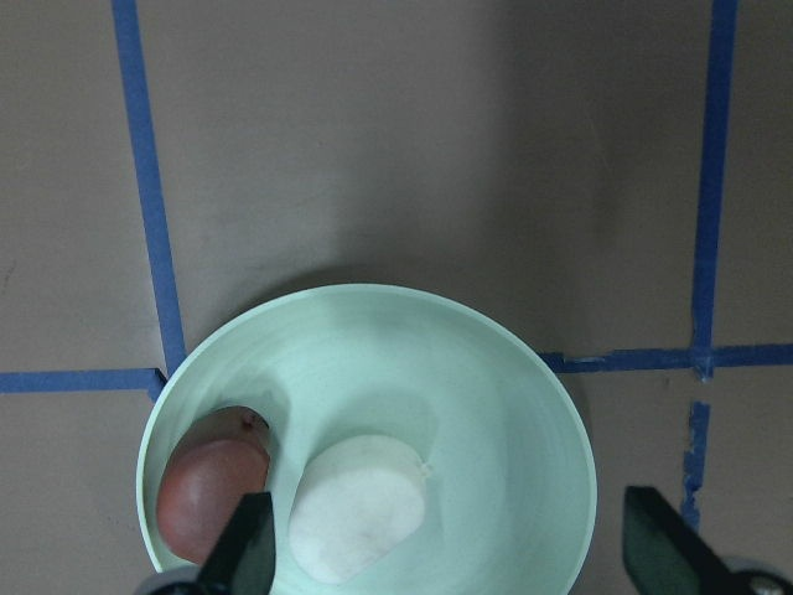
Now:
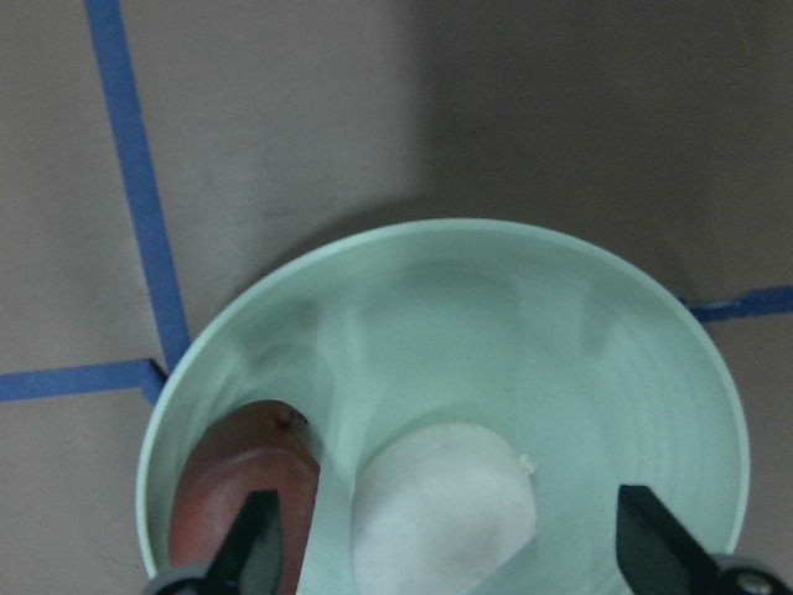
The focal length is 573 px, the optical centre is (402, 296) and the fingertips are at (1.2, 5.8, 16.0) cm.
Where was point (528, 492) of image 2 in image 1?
[420, 490]
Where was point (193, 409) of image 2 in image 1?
[183, 409]
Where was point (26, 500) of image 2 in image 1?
[56, 469]
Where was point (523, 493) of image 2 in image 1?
[416, 491]
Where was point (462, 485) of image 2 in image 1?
[372, 481]
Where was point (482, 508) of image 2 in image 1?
[383, 499]
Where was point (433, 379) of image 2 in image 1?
[365, 405]
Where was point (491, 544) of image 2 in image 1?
[389, 526]
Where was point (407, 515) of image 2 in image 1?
[327, 498]
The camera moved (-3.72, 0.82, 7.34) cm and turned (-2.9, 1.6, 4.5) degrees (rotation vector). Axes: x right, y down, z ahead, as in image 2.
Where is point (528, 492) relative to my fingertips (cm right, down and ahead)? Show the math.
Same point in image 1: (420, 490)
Lens distortion: small
Without the rotation = (420, 490) rotated by (2.9, -1.6, -4.5) degrees = (418, 457)
Shift in x = 418 - 528 = -110 px
Pixels from centre = 418 - 402 = 16 px
Depth = (focal length * move right - pixels from centre * move ahead) / shift = (573 * (-3.72) - 16 * 7.34) / (-110) = (-2131.56 - 117.44) / (-110) = -2249 / (-110) = 20.4 cm
Right of the camera = (x - centre x) * depth / focal length = (528 - 402) * 20.4 / 573 = 4.5 cm
Down from the camera = (y - centre y) * depth / focal length = (492 - 296) * 20.4 / 573 = 7.0 cm
From the fingertips = (right, down, depth) - fingertips = (4.5, 7.0, 20.4) - (1.2, 5.8, 16.0) = (3.3, 1.2, 4.4) cm
Between the fingers? no
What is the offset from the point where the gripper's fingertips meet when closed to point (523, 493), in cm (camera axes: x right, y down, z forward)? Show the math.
Same point in image 1: (416, 491)
Lens distortion: small
Without the rotation = (416, 491) rotated by (2.9, -1.6, -4.5) degrees = (414, 458)
Shift in x = 414 - 523 = -109 px
Pixels from centre = 414 - 402 = 12 px
Depth = (focal length * move right - pixels from centre * move ahead) / shift = (573 * (-3.72) - 12 * 7.34) / (-109) = (-2131.56 - 88.08) / (-109) = -2219.64 / (-109) = 20.4 cm
Right of the camera = (x - centre x) * depth / focal length = (523 - 402) * 20.4 / 573 = 4.3 cm
Down from the camera = (y - centre y) * depth / focal length = (493 - 296) * 20.4 / 573 = 7.0 cm
From the fingertips = (right, down, depth) - fingertips = (4.3, 7.0, 20.4) - (1.2, 5.8, 16.0) = (3.1, 1.2, 4.4) cm
Between the fingers? no
